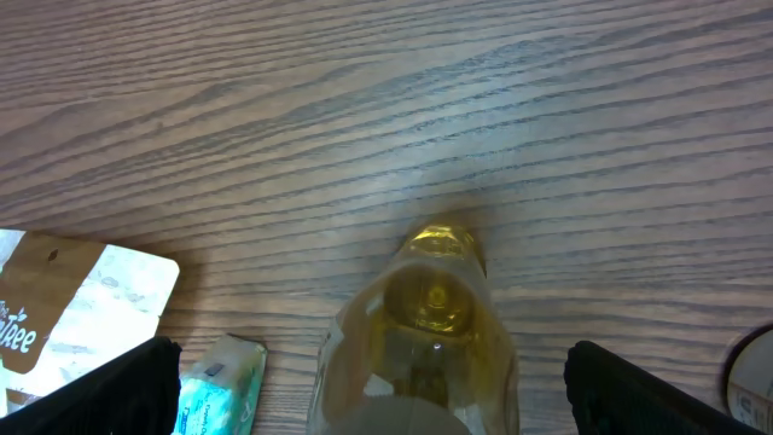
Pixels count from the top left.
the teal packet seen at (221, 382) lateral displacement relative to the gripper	7 centimeters left
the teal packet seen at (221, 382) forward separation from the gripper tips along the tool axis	6 centimeters
